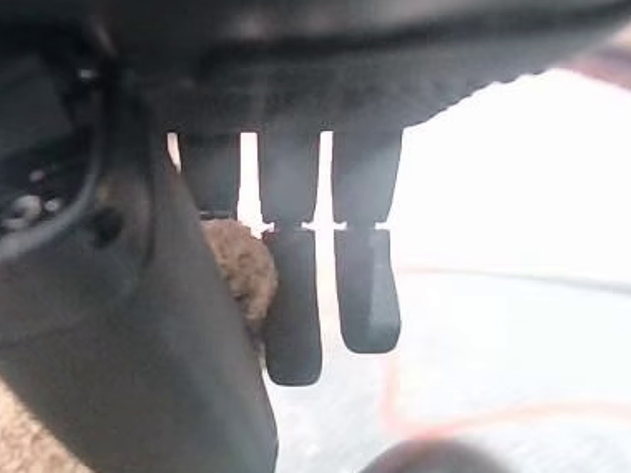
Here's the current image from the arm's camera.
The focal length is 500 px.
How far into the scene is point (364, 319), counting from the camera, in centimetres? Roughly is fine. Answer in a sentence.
Seen from the camera, point (364, 319) lies at a depth of 11 centimetres.
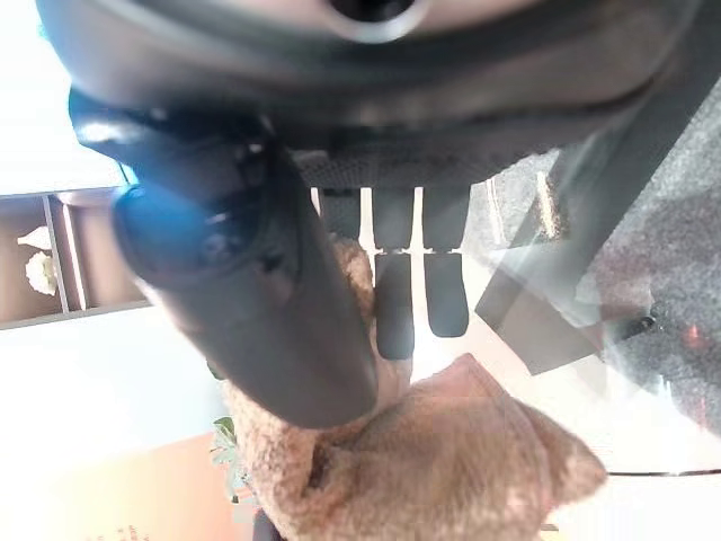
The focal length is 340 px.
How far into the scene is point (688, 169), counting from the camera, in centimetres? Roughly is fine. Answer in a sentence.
Seen from the camera, point (688, 169) lies at a depth of 21 centimetres.
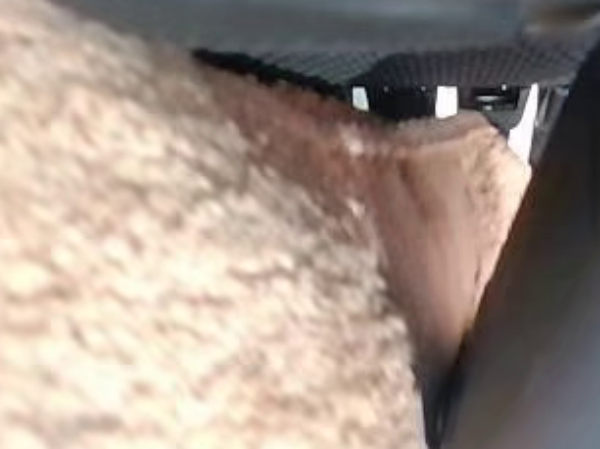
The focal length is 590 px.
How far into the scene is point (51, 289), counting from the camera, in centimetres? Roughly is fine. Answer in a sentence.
Seen from the camera, point (51, 289) lies at a depth of 7 centimetres.
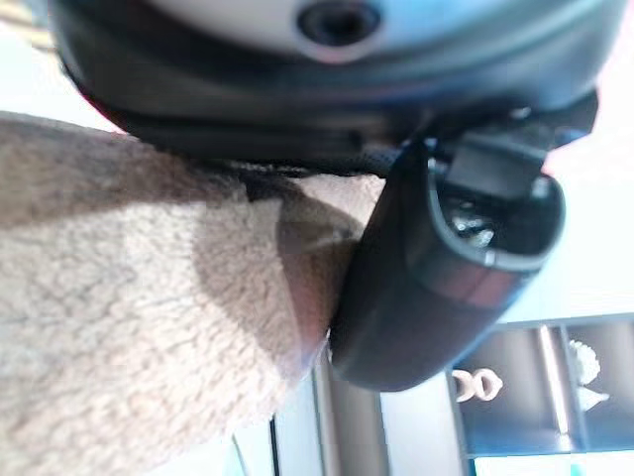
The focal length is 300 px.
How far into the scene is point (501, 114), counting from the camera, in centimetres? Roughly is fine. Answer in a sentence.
Seen from the camera, point (501, 114) lies at a depth of 5 centimetres.
